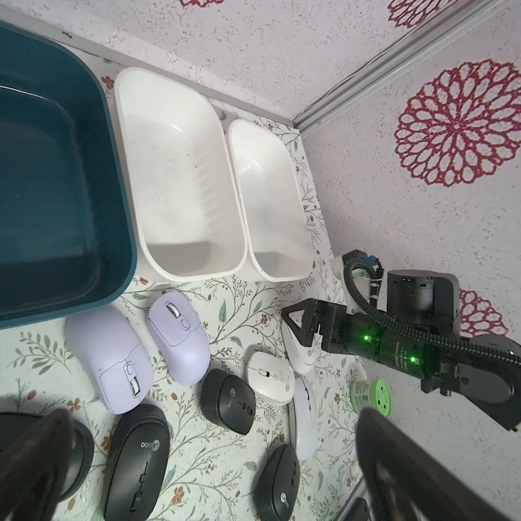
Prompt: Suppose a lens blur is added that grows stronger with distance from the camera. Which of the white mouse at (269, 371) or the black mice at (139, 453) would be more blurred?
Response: The white mouse.

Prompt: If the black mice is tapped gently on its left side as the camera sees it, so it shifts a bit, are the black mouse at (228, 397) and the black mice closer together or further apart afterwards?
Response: Closer together.

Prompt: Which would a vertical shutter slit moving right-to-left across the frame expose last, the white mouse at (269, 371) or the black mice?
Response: The black mice.

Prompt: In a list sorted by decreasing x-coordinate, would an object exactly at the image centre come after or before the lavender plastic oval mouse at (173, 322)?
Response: Before.

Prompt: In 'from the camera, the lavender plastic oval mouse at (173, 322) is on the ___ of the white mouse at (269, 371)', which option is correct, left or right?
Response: Left.

